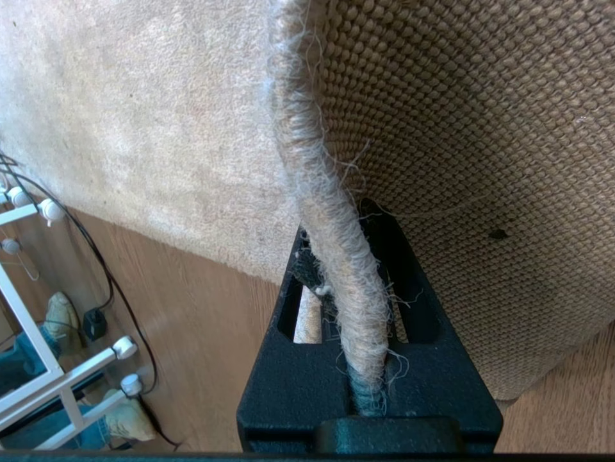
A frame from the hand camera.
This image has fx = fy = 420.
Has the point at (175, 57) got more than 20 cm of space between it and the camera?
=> Yes.
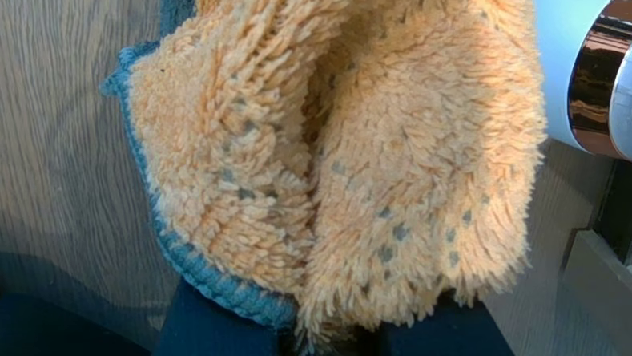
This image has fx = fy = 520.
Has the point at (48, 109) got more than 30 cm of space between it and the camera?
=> Yes.
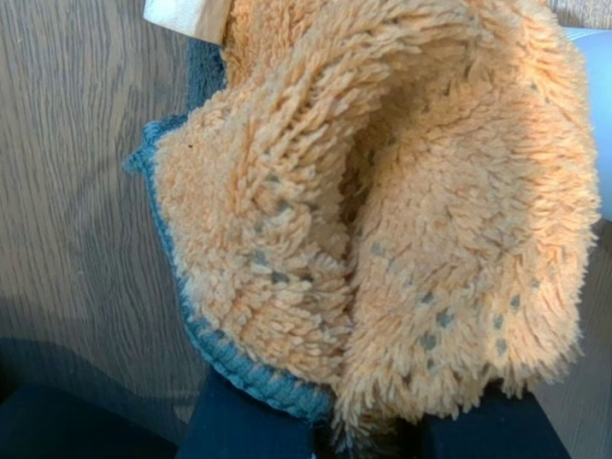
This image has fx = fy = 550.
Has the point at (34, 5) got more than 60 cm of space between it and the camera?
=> No.
